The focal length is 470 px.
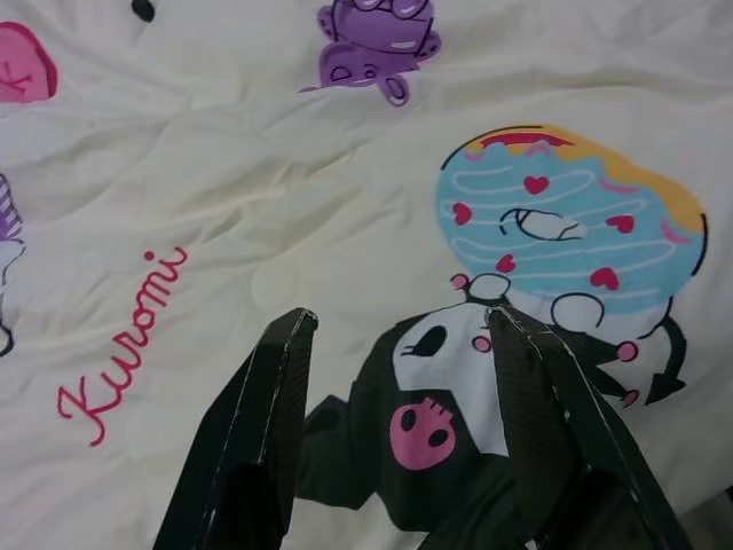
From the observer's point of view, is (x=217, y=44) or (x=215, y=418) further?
(x=217, y=44)

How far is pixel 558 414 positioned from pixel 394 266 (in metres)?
0.219

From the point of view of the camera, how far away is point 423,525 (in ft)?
0.890

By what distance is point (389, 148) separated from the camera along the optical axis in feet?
1.017

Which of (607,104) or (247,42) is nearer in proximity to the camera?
(607,104)

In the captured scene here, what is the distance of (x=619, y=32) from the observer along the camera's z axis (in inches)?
11.94

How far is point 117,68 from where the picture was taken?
15.72 inches

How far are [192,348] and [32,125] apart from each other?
0.246 m

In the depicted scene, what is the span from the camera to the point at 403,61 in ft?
1.132

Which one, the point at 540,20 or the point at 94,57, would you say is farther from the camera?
the point at 94,57

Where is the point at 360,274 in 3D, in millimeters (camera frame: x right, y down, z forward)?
(-6, -1, 297)

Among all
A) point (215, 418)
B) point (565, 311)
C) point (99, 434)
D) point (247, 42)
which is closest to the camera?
point (215, 418)

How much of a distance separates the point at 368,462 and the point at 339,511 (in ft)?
0.108

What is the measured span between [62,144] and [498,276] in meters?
0.360

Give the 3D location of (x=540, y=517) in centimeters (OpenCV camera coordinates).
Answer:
(2.9, 4.1, 8.0)

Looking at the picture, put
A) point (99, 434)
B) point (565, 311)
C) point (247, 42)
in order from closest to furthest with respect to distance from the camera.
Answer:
point (565, 311), point (99, 434), point (247, 42)

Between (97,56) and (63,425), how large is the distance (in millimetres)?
303

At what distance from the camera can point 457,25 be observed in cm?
33.4

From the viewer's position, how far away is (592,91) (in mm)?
291

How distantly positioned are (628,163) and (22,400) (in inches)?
17.26

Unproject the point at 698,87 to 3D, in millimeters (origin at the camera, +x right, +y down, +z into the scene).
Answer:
(201, -115, 286)

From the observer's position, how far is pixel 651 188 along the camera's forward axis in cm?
27.8

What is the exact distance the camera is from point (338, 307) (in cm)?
29.2
